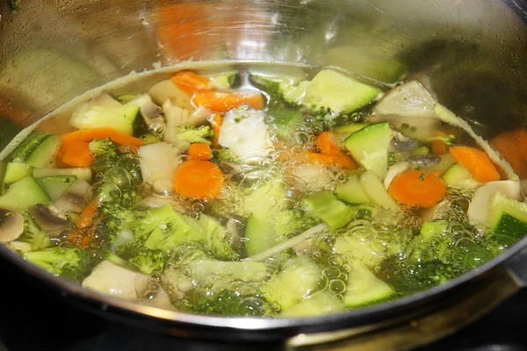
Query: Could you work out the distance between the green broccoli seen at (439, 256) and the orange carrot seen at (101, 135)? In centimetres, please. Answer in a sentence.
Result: distance from the green broccoli seen at (439, 256) to the orange carrot seen at (101, 135) is roughly 19 cm
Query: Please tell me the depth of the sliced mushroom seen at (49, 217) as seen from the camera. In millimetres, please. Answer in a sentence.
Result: Relative to the camera, the sliced mushroom seen at (49, 217) sits at a depth of 378 mm.
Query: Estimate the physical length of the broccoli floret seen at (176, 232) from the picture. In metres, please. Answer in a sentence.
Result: Lengthwise, the broccoli floret seen at (176, 232) comes in at around 0.05 m.
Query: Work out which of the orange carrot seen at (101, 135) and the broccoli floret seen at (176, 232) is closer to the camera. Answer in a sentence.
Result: The nearer to the camera, of the orange carrot seen at (101, 135) and the broccoli floret seen at (176, 232), is the broccoli floret.
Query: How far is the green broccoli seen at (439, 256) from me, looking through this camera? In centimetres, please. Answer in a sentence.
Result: The range from the camera to the green broccoli seen at (439, 256) is 37 cm.
